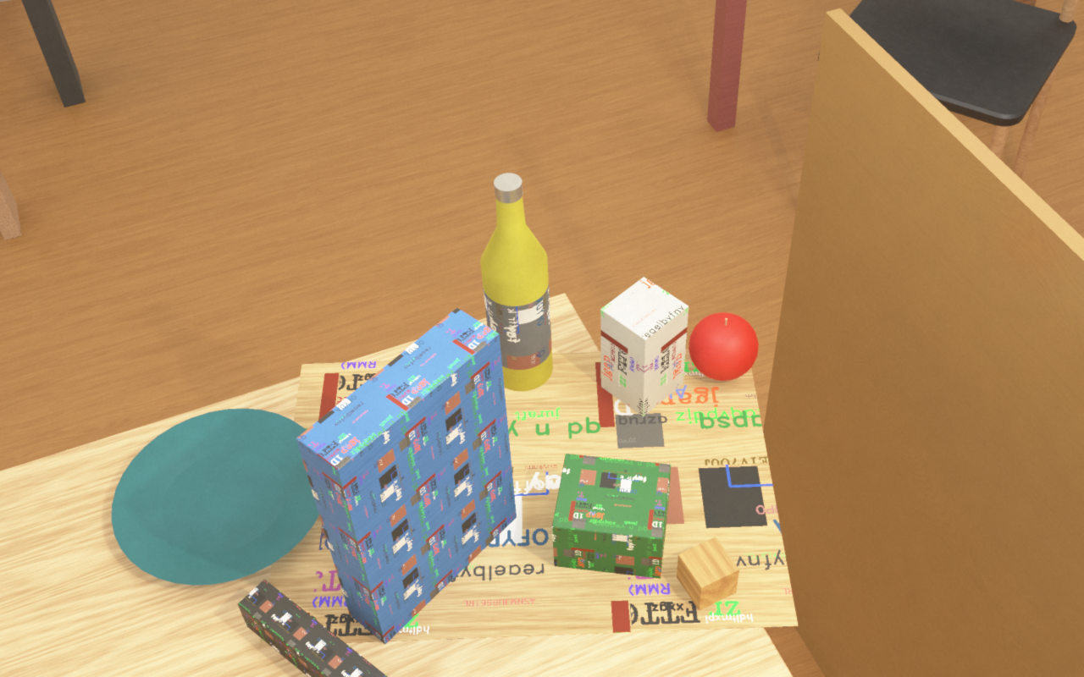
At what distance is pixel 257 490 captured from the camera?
141.2 cm

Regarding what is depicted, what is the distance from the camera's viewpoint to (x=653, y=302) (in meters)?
1.405

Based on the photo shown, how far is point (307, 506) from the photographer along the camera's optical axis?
1.381m

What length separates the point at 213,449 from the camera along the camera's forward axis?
145.3 cm

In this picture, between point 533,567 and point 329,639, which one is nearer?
point 329,639

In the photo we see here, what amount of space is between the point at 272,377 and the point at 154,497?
1.261 m

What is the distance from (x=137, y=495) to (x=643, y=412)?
593 mm

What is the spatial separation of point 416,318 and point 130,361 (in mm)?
634

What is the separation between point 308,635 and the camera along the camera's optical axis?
123.4 centimetres

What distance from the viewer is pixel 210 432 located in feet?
4.796

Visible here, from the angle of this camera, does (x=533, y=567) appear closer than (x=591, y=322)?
Yes

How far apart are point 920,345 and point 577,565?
513 millimetres

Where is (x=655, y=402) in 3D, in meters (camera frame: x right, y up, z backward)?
(0.137, -0.077, -1.472)

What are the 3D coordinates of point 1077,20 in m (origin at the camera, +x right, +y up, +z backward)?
(1.504, 0.893, -3.446)

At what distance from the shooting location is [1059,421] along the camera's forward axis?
4.195 feet

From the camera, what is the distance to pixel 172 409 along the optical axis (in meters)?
2.608

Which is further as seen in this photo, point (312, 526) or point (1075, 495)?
point (312, 526)
